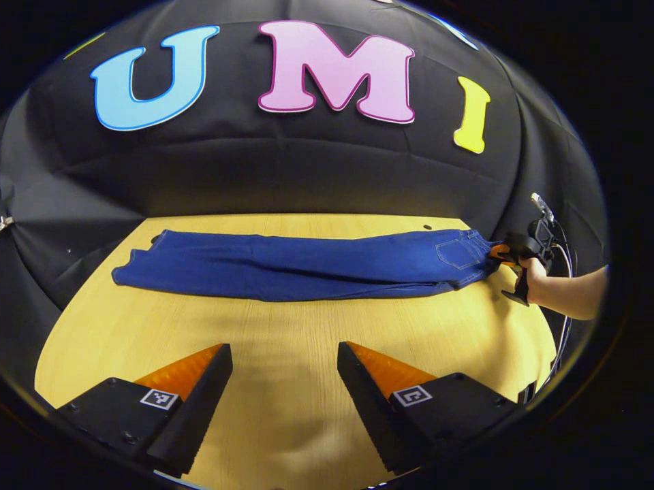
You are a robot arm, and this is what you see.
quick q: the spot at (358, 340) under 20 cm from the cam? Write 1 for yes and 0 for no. 0
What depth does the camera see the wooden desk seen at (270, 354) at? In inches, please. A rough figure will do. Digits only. 10
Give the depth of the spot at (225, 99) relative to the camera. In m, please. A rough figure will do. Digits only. 0.32
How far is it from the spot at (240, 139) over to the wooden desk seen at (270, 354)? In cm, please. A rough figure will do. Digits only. 48
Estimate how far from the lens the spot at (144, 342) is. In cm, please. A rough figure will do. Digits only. 22
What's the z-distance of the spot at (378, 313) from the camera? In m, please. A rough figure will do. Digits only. 0.35
